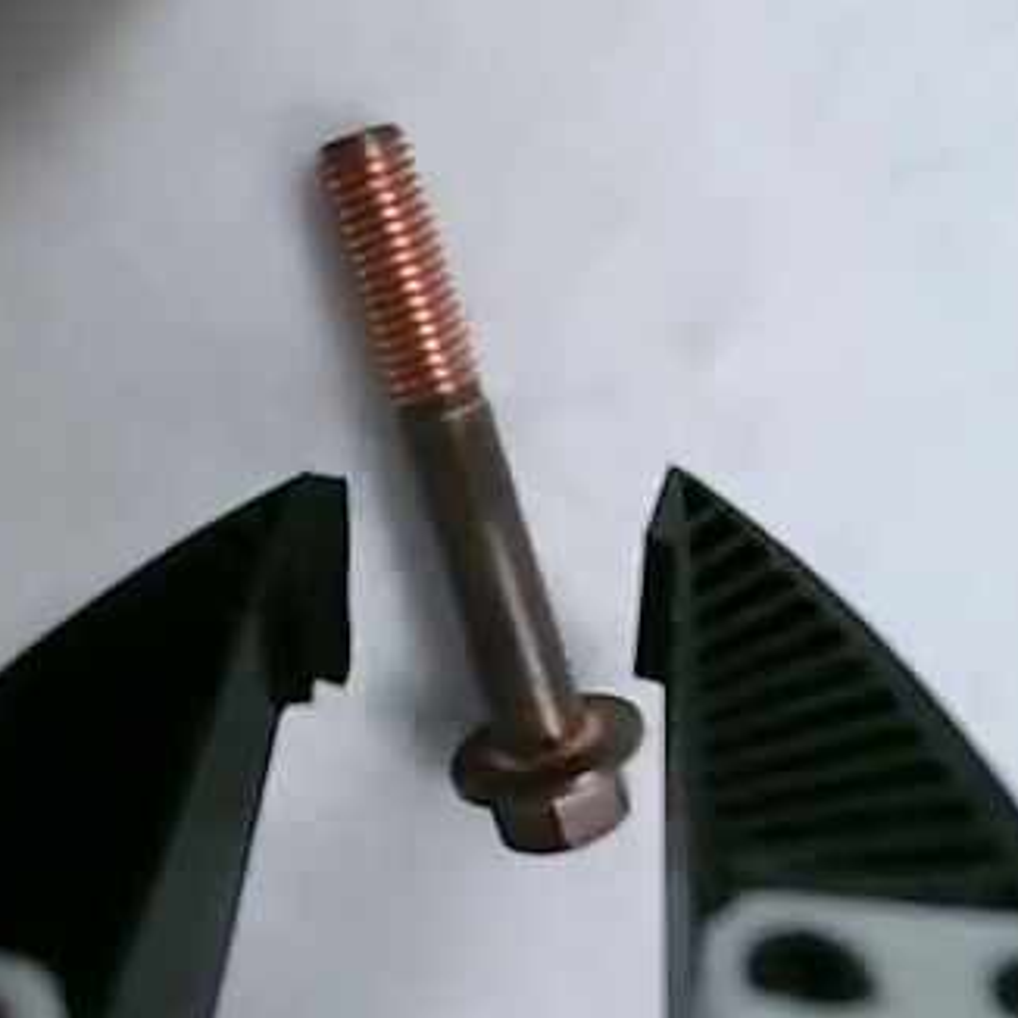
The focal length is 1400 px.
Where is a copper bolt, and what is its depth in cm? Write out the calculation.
Position in the image: (463, 482)
Edge pixels: (415, 157), (570, 851)
Span in pixels = √((570 − 415)² + (851 − 157)²) = 711 px
Real span ≈ 7.4 cm
Distance = focal length × real span ÷ span in pixels = 1400 × 7.4 ÷ 711 = 14.6 cm
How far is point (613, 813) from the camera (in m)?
0.15
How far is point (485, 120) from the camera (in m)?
0.15
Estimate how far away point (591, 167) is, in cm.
15.0
